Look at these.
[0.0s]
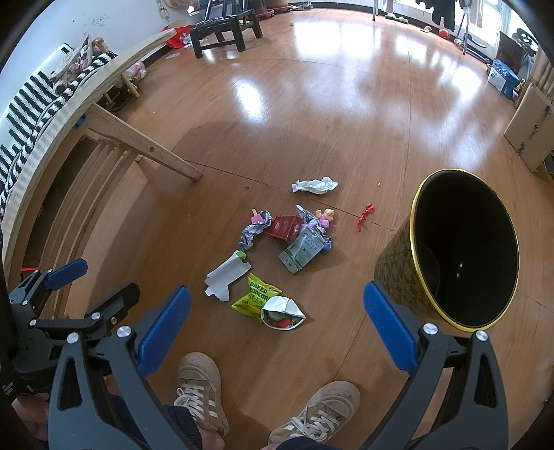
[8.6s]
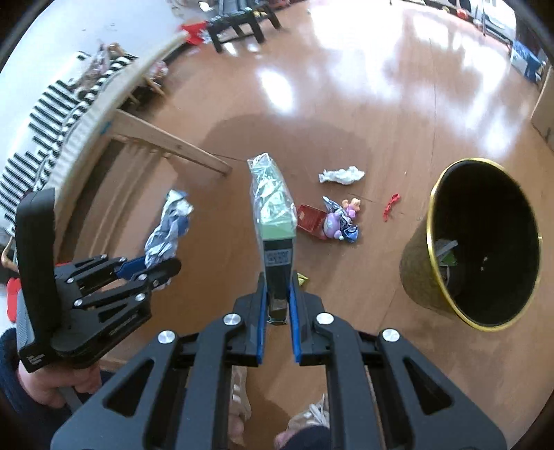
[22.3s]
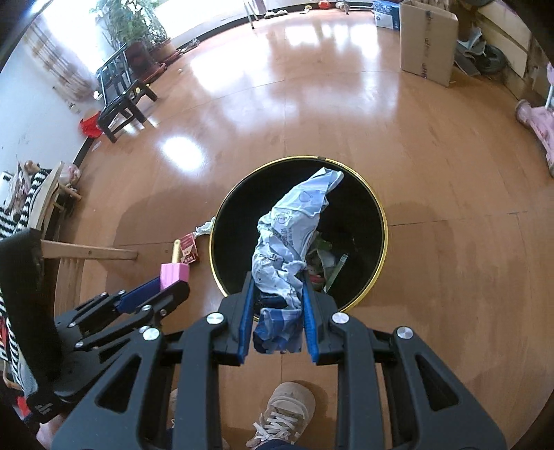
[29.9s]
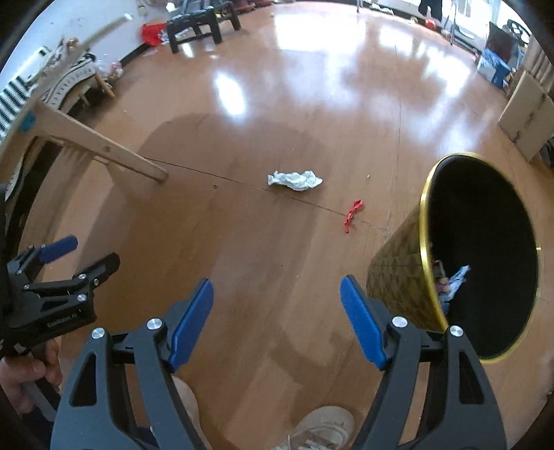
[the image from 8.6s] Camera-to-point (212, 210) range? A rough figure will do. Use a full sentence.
Relative to the camera, point (212, 210) sits at a depth of 63 centimetres.
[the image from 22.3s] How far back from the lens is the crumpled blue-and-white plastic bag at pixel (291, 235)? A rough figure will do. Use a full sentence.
From the lens, the crumpled blue-and-white plastic bag at pixel (291, 235) is about 12 centimetres away.
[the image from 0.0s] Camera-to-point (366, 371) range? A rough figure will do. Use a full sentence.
From the lens, point (366, 371) is about 36 centimetres away.
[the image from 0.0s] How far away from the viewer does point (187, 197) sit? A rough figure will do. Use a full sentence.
The distance from the camera to point (187, 197) is 61 centimetres.
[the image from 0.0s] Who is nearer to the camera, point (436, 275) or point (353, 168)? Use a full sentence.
Measured from the camera, the closer of point (436, 275) and point (353, 168) is point (436, 275).
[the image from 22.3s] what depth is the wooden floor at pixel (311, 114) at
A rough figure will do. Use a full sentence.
From where the picture was taken, the wooden floor at pixel (311, 114) is about 70 centimetres away.
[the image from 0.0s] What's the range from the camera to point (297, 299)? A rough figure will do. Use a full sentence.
Point (297, 299) has a depth from the camera of 45 centimetres.
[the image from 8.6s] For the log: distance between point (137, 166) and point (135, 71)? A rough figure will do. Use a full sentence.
Measured point to point, point (137, 166) and point (135, 71) are 31 centimetres apart.
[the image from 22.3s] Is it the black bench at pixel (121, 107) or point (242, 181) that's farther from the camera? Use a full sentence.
Between point (242, 181) and the black bench at pixel (121, 107), the one that lies farther from the camera is the black bench at pixel (121, 107).
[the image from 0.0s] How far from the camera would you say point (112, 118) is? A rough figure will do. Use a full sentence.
Point (112, 118) sits 30 centimetres from the camera.
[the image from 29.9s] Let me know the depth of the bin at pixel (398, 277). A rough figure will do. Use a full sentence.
In camera coordinates, the bin at pixel (398, 277) has a depth of 20 centimetres.
